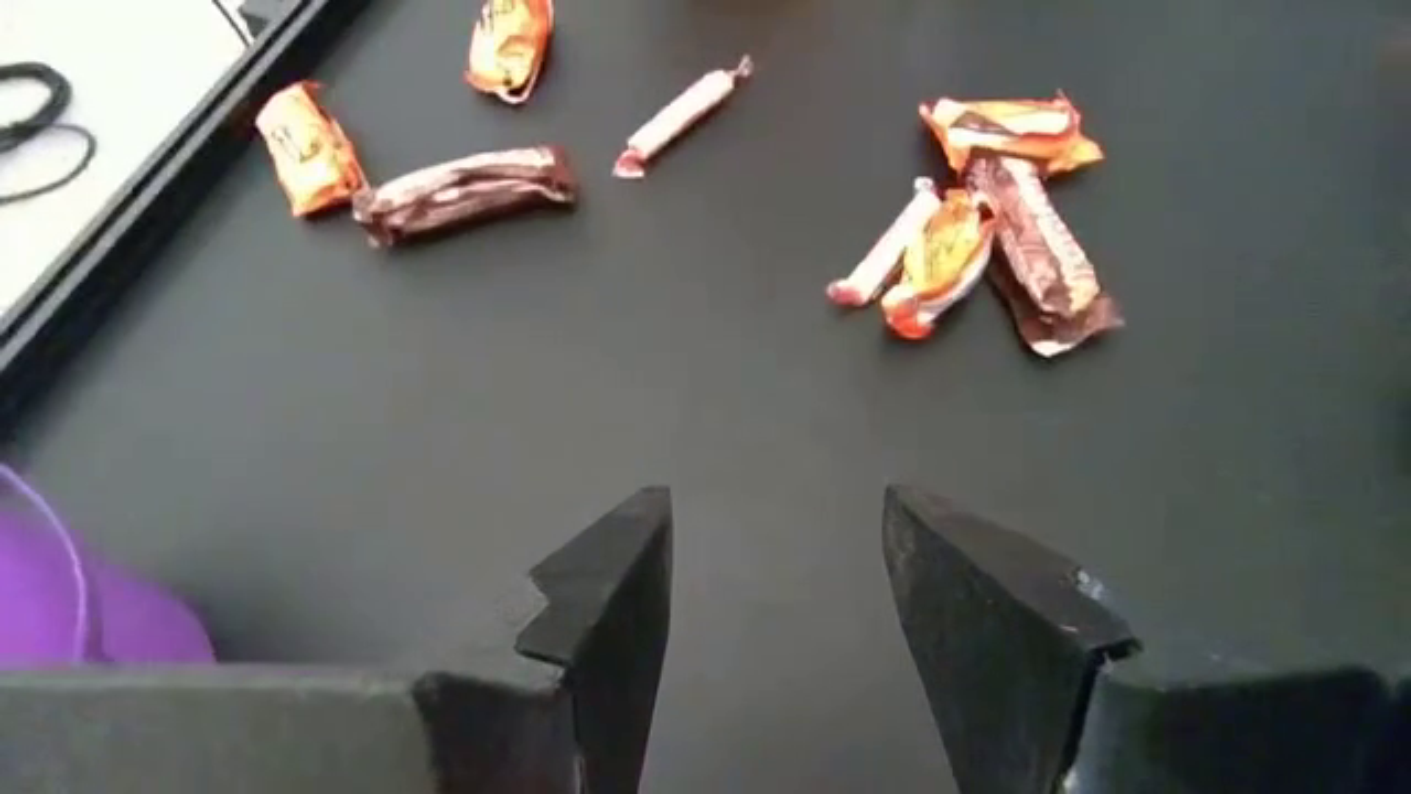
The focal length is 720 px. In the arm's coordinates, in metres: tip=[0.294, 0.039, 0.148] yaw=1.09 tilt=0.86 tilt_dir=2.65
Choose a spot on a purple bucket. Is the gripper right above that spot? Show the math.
Purple bucket: pixel (84, 616)
Going straight down, the gripper lands at: (741, 679)
Gap right in the image ≈ -0.168 m
Gap up in the image ≈ 0.004 m
Image right, in the arm's axes = (cos(yaw), sin(yaw)) = (cos(1.09), sin(1.09)) = (0.462, 0.887)
Image up, in the arm's axes = (-sin(yaw), cos(yaw)) = (-0.887, 0.462)
Move = gap right · image right + gap up · image up = -0.168 · (0.462, 0.887) + 0.004 · (-0.887, 0.462) = (-0.081, -0.147) m
New position = tip + move = (0.294, 0.039) + (-0.081, -0.147) = (0.213, -0.108) m
Length of the move = √((-0.081)² + (-0.147)²) = 0.168 m
Lined up (within 0.02 m)? 0.168 ≥ 0.02, so no
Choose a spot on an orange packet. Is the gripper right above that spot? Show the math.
Orange packet: pixel (320, 177)
Going straight down, the gripper lands at: (741, 679)
Gap right in the image ≈ -0.191 m
Gap up in the image ≈ 0.216 m
Image right, in the arm's axes = (cos(yaw), sin(yaw)) = (cos(1.09), sin(1.09)) = (0.462, 0.887)
Image up, in the arm's axes = (-sin(yaw), cos(yaw)) = (-0.887, 0.462)
Move = gap right · image right + gap up · image up = -0.191 · (0.462, 0.887) + 0.216 · (-0.887, 0.462) = (-0.280, -0.070) m
New position = tip + move = (0.294, 0.039) + (-0.280, -0.070) = (0.014, -0.031) m
Length of the move = √((-0.280)² + (-0.070)²) = 0.289 m
Lined up (within 0.02 m)? 0.289 ≥ 0.02, so no
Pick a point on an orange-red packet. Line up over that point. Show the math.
Orange-red packet: pixel (1026, 129)
Going straight down, the gripper lands at: (741, 679)
Gap right in the image ≈ 0.133 m
Gap up in the image ≈ 0.229 m
Image right, in the arm's axes = (cos(yaw), sin(yaw)) = (cos(1.09), sin(1.09)) = (0.462, 0.887)
Image up, in the arm's axes = (-sin(yaw), cos(yaw)) = (-0.887, 0.462)
Move = gap right · image right + gap up · image up = 0.133 · (0.462, 0.887) + 0.229 · (-0.887, 0.462) = (-0.142, 0.224) m
New position = tip + move = (0.294, 0.039) + (-0.142, 0.224) = (0.152, 0.263) m
Length of the move = √((-0.142)² + 0.224²) = 0.265 m
Lined up before the move (within 0.02 m)? 0.265 ≥ 0.02, so no
